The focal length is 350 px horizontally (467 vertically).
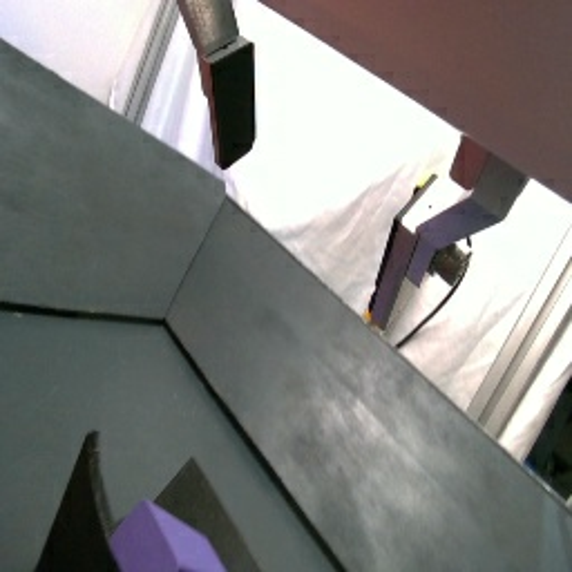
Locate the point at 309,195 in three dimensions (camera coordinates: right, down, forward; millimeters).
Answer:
(54, -125, 626)

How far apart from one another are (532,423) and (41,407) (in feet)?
1.74

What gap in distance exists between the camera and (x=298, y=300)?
1.659ft

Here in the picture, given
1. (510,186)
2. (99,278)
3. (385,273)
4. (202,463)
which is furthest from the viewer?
(99,278)

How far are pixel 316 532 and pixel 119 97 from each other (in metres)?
0.93

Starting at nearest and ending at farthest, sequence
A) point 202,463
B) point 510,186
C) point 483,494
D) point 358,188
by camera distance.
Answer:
1. point 510,186
2. point 202,463
3. point 483,494
4. point 358,188

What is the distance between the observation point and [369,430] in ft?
1.32

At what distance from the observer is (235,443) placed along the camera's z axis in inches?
15.57

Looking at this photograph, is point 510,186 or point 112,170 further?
point 112,170

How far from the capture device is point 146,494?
0.28 metres

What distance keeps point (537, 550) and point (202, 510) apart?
325 mm

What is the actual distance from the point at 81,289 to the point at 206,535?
259mm

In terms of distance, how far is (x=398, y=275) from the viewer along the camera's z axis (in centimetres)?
14.6

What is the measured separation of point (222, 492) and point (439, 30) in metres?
0.33

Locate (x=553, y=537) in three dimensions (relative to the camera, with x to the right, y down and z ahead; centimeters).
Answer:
(27.1, 18.5, 34.4)

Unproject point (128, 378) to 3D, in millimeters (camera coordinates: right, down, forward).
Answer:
(-160, 72, 370)

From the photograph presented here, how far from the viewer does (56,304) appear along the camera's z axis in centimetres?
36.9

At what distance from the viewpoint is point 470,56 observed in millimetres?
73

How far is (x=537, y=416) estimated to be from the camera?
1.407 feet

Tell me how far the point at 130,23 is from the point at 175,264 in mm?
676

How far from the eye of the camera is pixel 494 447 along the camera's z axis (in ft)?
1.28

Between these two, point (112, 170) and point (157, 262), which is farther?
point (157, 262)

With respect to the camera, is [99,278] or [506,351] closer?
[99,278]
